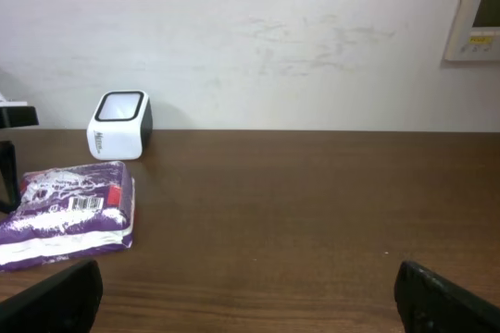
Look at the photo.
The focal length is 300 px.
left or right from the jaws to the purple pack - Left
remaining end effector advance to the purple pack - 18 centimeters
